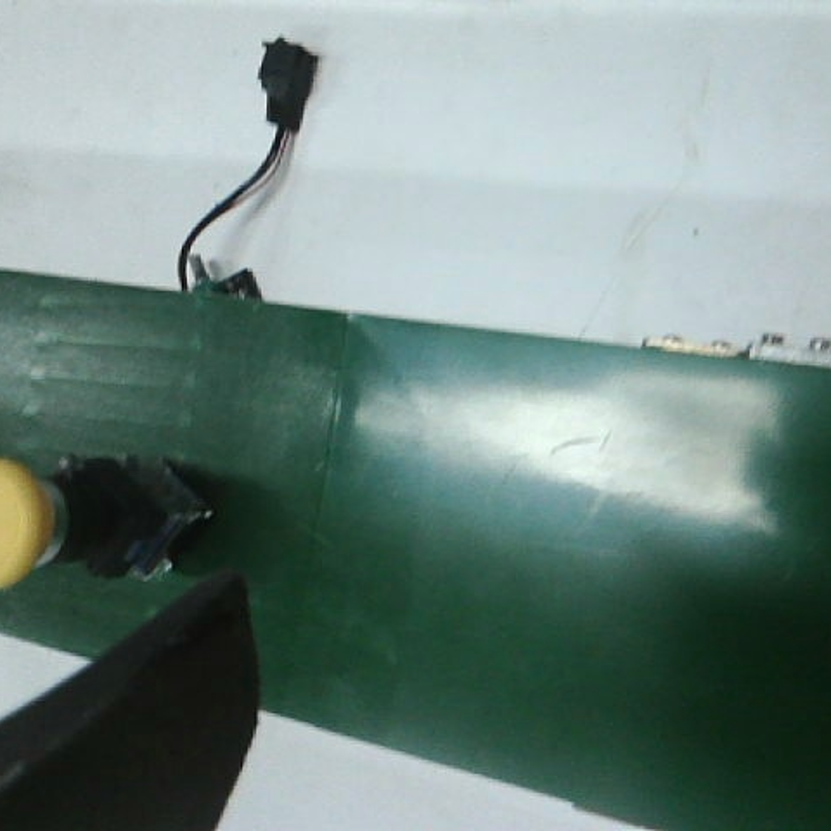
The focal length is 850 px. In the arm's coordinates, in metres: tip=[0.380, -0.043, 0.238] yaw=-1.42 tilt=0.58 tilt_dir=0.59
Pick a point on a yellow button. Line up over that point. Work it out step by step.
Yellow button: at (21, 511)
Going straight down, the gripper lands at: (691, 572)
Offset right in the picture ≈ -0.190 m
Offset up in the picture ≈ 0.024 m
Picture right, in the arm's axes = (cos(yaw), sin(yaw)) = (cos(-1.42), sin(-1.42)) = (0.150, -0.989)
Picture up, in the arm's axes = (-sin(yaw), cos(yaw)) = (0.989, 0.150)
Move = offset right * picture right + offset up * picture up = -0.190 * (0.150, -0.989) + 0.024 * (0.989, 0.150) = (-0.005, 0.192) m
New position = tip + move = (0.380, -0.043) + (-0.005, 0.192) = (0.375, 0.149) m
Distance to move = sqrt((-0.005)^2 + 0.192^2) = 0.192 m
Lined up already (within 0.02 m)? 0.192 >= 0.02, so no
